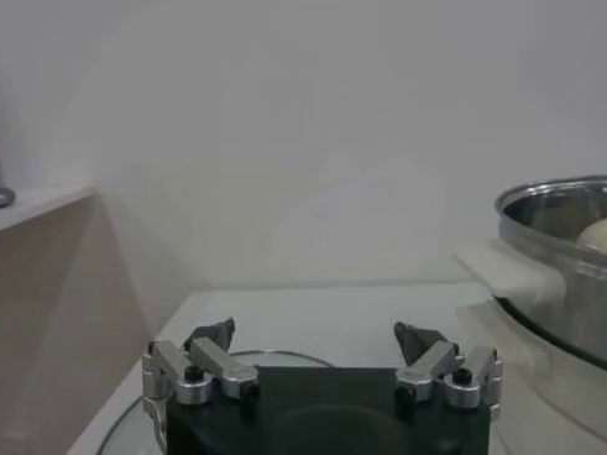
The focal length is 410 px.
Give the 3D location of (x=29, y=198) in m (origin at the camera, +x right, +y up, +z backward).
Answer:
(-0.447, 0.047, -0.653)

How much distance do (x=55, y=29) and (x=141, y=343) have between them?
23.16 inches

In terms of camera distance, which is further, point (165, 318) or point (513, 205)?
point (165, 318)

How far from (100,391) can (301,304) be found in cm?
51.8

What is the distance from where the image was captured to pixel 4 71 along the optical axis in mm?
696

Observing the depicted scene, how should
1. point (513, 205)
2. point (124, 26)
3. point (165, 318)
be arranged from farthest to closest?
point (165, 318)
point (124, 26)
point (513, 205)

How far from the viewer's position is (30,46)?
681 mm

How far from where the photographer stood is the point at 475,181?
2.210 ft

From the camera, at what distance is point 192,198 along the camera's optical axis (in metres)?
0.723

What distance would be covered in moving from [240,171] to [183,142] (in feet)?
0.359

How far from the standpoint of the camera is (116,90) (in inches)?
27.04

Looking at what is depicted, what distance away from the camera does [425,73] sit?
0.637 meters

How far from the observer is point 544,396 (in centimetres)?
28.3

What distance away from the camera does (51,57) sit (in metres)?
0.683

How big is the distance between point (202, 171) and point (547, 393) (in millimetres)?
591

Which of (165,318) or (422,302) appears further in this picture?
(165,318)

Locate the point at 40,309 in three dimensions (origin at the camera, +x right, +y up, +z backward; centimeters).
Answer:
(-53.4, -16.6, -81.3)

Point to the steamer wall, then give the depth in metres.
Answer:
(596, 291), 0.236 metres
